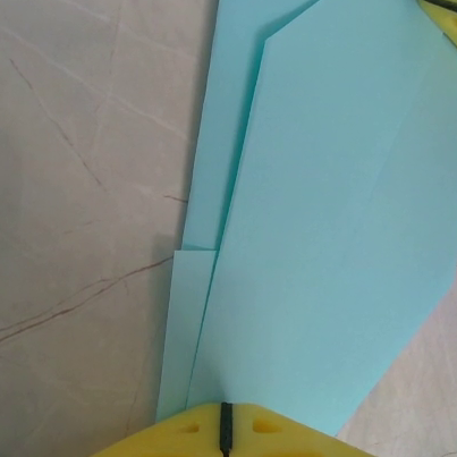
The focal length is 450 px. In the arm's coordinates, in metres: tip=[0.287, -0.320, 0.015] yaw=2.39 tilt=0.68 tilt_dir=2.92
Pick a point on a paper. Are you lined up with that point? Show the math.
Paper: at (331, 214)
Where the gripper would land if lowered straight down: (220, 425)
Error right in the image ≈ 0.030 m
Error up in the image ≈ 0.044 m
Image right, in the arm's axes = (cos(yaw), sin(yaw)) = (cos(2.39), sin(2.39)) = (-0.731, 0.683)
Image up, in the arm's axes = (-sin(yaw), cos(yaw)) = (-0.683, -0.731)
Move = error right × image right + error up × image up = 0.030 × (-0.731, 0.683) + 0.044 × (-0.683, -0.731) = (-0.052, -0.012) m
Target = tip + move = (0.287, -0.320) + (-0.052, -0.012) = (0.235, -0.332) m
Length of the move = √((-0.052)² + (-0.012)²) = 0.053 m
Lined up (within 0.02 m)? 0.053 ≥ 0.02, so no
